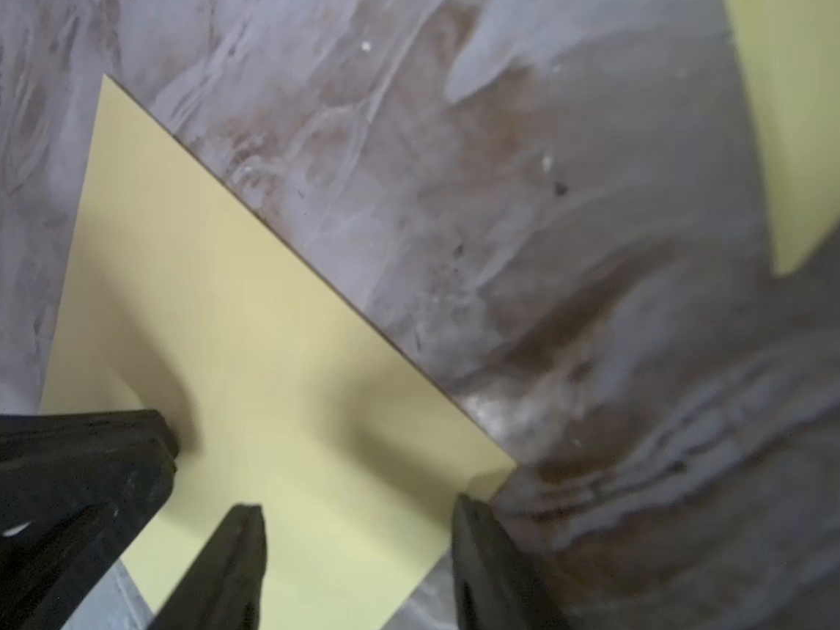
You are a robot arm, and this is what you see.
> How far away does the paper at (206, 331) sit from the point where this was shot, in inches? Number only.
5.3
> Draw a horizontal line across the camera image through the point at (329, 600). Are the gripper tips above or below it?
above
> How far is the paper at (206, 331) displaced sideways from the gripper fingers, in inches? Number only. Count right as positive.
-1.7
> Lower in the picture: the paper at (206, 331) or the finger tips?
the finger tips
